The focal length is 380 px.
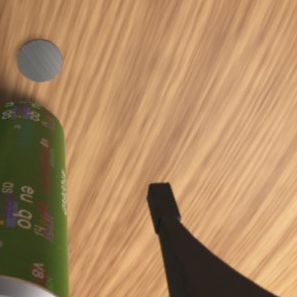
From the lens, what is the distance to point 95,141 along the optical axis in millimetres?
240

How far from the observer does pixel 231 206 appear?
300 millimetres

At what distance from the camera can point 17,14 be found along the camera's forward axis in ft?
0.609

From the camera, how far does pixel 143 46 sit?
212 millimetres

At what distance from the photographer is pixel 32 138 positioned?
181mm

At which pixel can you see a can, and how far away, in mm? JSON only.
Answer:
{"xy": [8, 232], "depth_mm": 125}

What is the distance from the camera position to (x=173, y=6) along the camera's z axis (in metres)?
0.203

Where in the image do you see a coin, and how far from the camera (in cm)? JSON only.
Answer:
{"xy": [40, 60], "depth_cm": 20.1}

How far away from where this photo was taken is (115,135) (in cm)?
24.1
